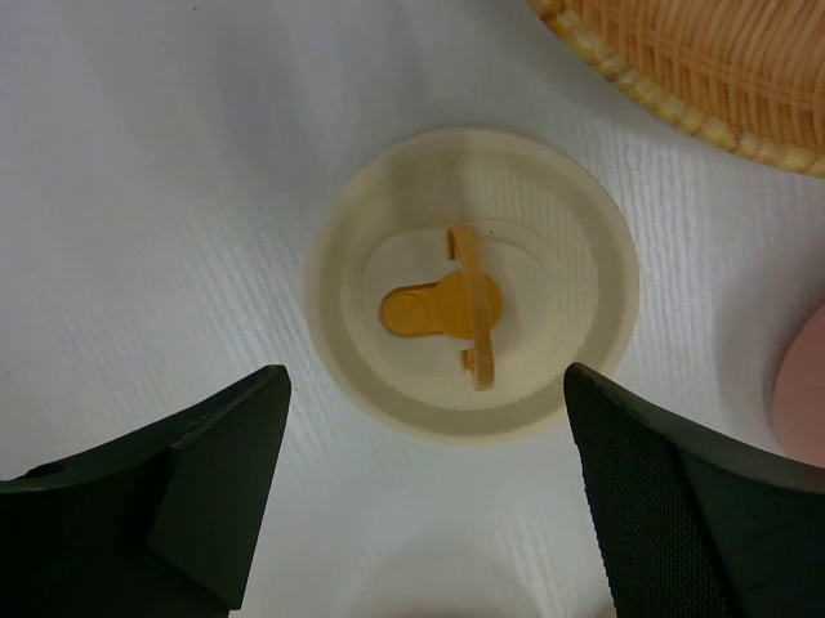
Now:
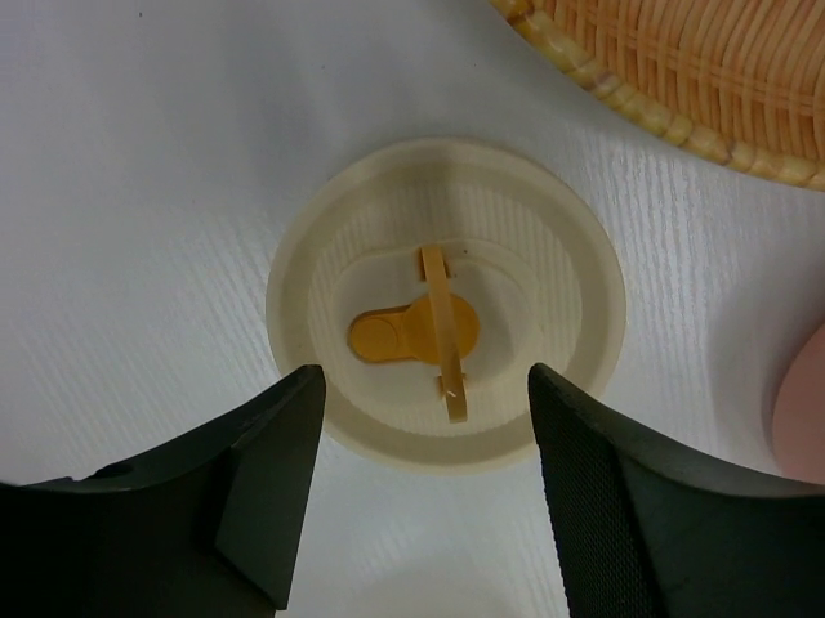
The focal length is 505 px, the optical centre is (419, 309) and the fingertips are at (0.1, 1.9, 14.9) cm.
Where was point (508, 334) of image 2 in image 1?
[529, 311]
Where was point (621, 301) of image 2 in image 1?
[635, 284]
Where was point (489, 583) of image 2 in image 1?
[502, 557]
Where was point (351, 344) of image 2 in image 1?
[382, 319]
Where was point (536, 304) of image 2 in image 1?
[556, 283]
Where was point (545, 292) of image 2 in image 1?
[564, 273]
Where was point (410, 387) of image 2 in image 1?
[436, 361]
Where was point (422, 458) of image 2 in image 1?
[445, 430]
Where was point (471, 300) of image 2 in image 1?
[495, 278]
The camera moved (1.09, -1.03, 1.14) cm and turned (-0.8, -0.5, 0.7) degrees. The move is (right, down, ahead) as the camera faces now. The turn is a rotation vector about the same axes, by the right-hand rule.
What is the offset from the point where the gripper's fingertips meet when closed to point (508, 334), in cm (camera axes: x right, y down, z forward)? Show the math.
Match in image 1: (529, 311)
Lens distortion: small
With the camera's turn undone = (529, 311) rotated by (0.8, 0.5, -0.7) degrees = (534, 303)
Parallax in y = 303 - 334 = -31 px
Pixels from centre = 303 - 309 = -6 px
Depth = (focal length · move down - pixels from centre · move ahead) / parallax = (505 · (-1.03) - (-6) · 1.14) / (-31) = (-520.15 - (-6.84)) / (-31) = -513.31 / (-31) = 16.6 cm
Right of the camera = (x - centre x) · depth / focal length = (508 - 419) · 16.6 / 505 = 2.9 cm
Down from the camera = (y - centre y) · depth / focal length = (334 - 309) · 16.6 / 505 = 0.8 cm
Offset = (right, down, depth) - fingertips = (2.9, 0.8, 16.6) - (0.1, 1.9, 14.9) = (2.8, -1.1, 1.7) cm
Would the fingertips close on that exact spot? no
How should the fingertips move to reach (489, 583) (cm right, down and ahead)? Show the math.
Match in image 1: (502, 557)
Lens distortion: small
With the camera's turn undone = (502, 557) rotated by (0.8, 0.5, -0.7) degrees = (509, 548)
Parallax in y = 548 - 583 = -35 px
Pixels from centre = 548 - 309 = 239 px
Depth = (focal length · move down - pixels from centre · move ahead) / parallax = (505 · (-1.03) - 239 · 1.14) / (-35) = (-520.15 - 272.46) / (-35) = -792.61 / (-35) = 22.6 cm
Right of the camera ≈ 3.2 cm
Down from the camera ≈ 12.4 cm
Offset = (right, down, depth) - fingertips = (3.2, 12.4, 22.6) - (0.1, 1.9, 14.9) = (3.1, 10.5, 7.7) cm
Would the fingertips close on that exact spot? no
